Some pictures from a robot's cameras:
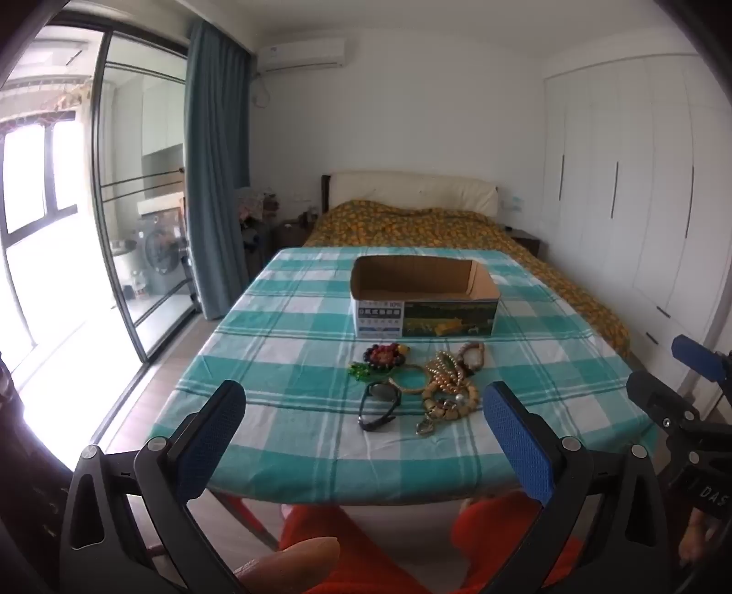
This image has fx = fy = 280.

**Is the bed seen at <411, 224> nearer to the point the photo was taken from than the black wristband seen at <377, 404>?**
no

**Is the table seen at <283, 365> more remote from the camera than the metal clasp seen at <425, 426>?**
yes

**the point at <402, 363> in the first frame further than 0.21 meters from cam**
yes

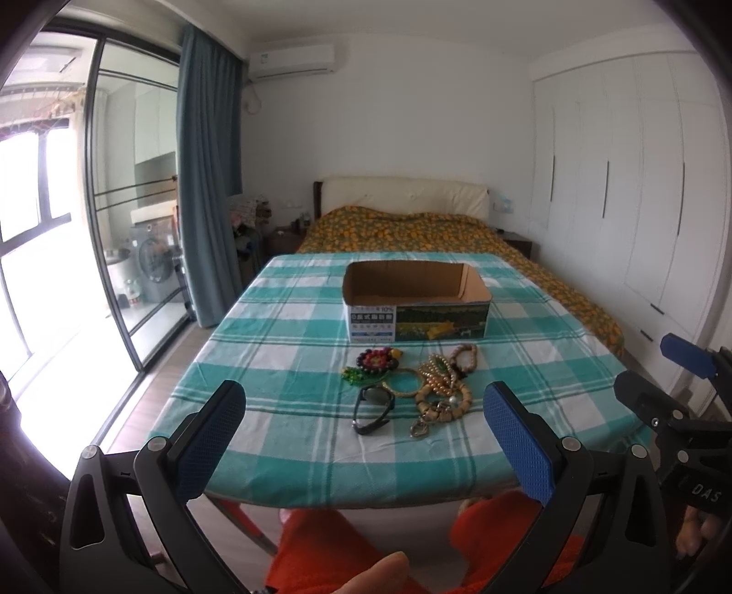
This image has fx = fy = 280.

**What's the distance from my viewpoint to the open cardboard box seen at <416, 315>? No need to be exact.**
0.5 meters

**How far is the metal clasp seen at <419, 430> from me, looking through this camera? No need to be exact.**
0.3 meters

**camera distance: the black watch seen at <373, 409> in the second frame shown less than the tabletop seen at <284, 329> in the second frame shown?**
yes

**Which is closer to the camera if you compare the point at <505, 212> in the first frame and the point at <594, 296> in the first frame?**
the point at <594, 296> in the first frame

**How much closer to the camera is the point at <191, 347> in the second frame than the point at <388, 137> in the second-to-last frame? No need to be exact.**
0.7 meters

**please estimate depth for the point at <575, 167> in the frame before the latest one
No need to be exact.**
1.9 meters

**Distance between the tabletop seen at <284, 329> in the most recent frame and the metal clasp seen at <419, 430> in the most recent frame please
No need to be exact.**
0.4 meters

